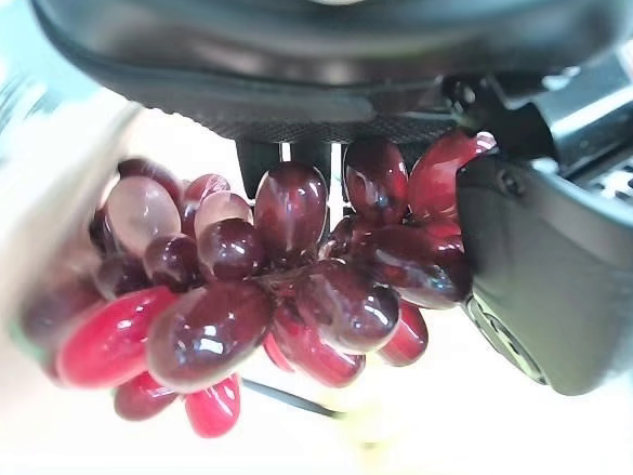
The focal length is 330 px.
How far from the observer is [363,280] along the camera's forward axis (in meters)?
0.074

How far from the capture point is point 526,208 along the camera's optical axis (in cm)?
6.2

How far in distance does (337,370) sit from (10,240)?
109 millimetres

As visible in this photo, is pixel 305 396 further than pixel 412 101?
Yes

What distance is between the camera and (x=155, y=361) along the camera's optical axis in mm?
71

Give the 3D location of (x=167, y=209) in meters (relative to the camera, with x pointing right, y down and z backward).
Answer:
(-0.046, -0.009, -0.104)

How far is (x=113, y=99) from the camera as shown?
5.41 inches

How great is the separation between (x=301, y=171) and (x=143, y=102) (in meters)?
0.041

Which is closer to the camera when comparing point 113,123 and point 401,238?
point 401,238

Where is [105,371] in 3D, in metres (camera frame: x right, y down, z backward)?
(-0.050, 0.032, -0.080)

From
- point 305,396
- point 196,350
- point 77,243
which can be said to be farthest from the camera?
point 305,396

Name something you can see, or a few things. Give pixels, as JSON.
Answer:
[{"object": "red grapes", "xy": [260, 295]}]

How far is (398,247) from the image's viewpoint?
8.3 centimetres

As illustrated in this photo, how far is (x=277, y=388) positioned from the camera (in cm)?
20.1

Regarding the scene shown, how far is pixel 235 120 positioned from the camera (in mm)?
71

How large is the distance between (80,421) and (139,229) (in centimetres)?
10.1

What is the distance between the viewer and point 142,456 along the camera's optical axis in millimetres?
152

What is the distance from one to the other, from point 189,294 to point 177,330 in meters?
0.010
